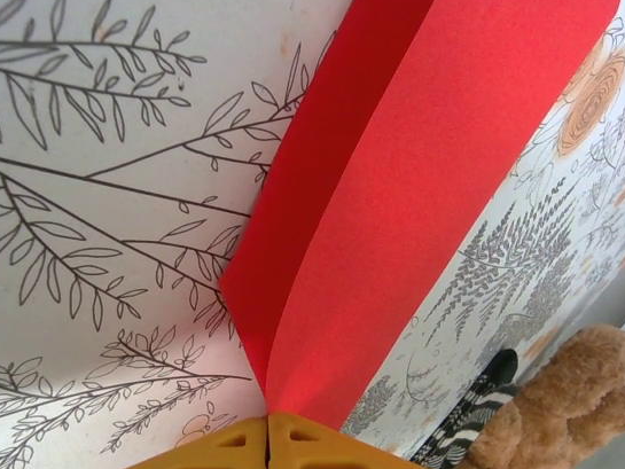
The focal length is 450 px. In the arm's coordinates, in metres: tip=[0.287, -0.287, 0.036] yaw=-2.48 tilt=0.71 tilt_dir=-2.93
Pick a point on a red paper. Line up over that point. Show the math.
Red paper: pixel (430, 93)
Going straight down, the gripper lands at: (200, 355)
Error right in the picture ≈ 0.052 m
Error up in the picture ≈ 0.054 m
Picture right, in the arm's axes = (cos(yaw), sin(yaw)) = (cos(-2.48), sin(-2.48)) = (-0.789, -0.614)
Picture up, in the arm's axes = (-sin(yaw), cos(yaw)) = (0.614, -0.789)
Move = error right · picture right + error up · picture up = 0.052 · (-0.789, -0.614) + 0.054 · (0.614, -0.789) = (-0.008, -0.075) m
Target = tip + move = (0.287, -0.287) + (-0.008, -0.075) = (0.279, -0.362) m
Distance to move = √((-0.008)² + (-0.075)²) = 0.075 m
Lined up before moving (within 0.02 m)? 0.075 ≥ 0.02, so no
